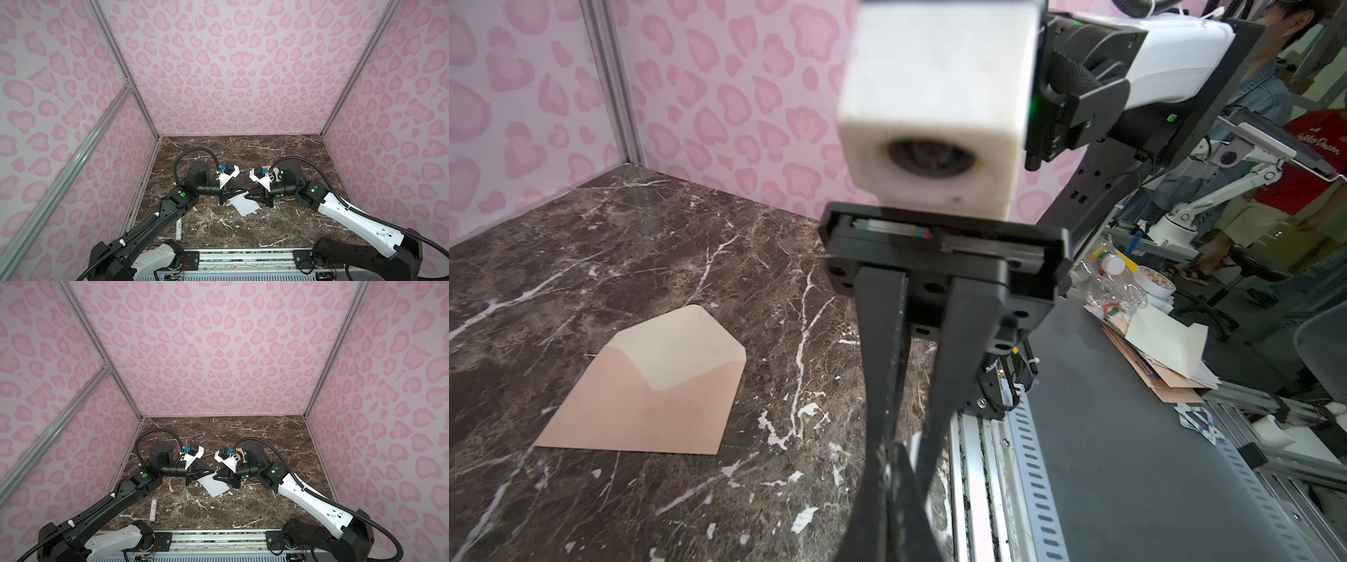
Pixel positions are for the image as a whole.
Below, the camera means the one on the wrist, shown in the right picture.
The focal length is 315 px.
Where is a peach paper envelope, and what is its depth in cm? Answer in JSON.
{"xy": [643, 404], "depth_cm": 34.4}
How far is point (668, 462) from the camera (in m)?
0.314
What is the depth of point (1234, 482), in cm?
46.7
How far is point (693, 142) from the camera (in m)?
0.692
